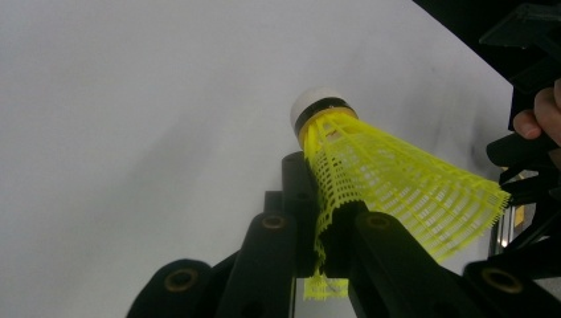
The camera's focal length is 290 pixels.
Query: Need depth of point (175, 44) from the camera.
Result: About 213 millimeters.
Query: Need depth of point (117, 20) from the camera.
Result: About 203 millimeters.
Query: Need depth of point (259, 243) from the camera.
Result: About 66 millimeters.
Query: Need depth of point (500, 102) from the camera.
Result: About 337 millimeters.
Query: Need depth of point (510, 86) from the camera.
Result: About 354 millimeters.
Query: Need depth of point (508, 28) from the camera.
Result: About 166 millimeters.
